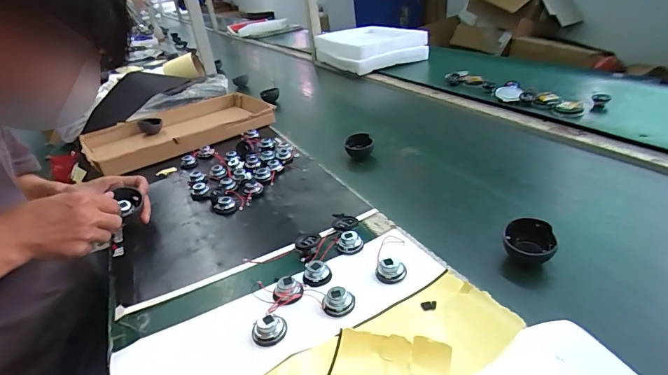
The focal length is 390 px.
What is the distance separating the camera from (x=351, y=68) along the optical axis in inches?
56.32

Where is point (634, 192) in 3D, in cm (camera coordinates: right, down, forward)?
(46.7, 0.7, 60.6)

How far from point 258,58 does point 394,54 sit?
1339 mm

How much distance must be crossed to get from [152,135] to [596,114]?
1098 mm

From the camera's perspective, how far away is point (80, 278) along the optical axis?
617 mm

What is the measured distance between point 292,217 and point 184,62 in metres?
1.074

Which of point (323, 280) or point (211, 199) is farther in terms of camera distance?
point (211, 199)

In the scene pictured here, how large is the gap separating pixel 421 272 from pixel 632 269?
0.260 meters

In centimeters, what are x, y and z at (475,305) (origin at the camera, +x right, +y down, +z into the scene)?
(14.8, 12.3, 40.8)

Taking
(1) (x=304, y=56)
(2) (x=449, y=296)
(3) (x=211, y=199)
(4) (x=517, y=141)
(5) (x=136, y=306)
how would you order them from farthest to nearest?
1. (1) (x=304, y=56)
2. (4) (x=517, y=141)
3. (3) (x=211, y=199)
4. (5) (x=136, y=306)
5. (2) (x=449, y=296)

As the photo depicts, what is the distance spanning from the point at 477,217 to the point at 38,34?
2.029ft

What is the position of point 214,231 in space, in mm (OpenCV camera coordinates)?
(-188, 69, 614)

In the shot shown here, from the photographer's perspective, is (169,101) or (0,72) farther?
(169,101)

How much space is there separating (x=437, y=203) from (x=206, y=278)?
14.25 inches

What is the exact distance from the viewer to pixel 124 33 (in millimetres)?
472

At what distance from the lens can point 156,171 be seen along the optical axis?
82.6 cm

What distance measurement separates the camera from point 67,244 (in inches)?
19.17

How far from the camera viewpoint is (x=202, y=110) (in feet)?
3.871

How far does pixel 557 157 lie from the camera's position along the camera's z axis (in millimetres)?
712

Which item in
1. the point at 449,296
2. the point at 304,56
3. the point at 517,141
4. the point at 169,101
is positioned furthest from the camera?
the point at 304,56

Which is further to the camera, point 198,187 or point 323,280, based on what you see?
point 198,187

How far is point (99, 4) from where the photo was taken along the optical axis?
17.70 inches

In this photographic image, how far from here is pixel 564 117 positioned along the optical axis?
859 mm
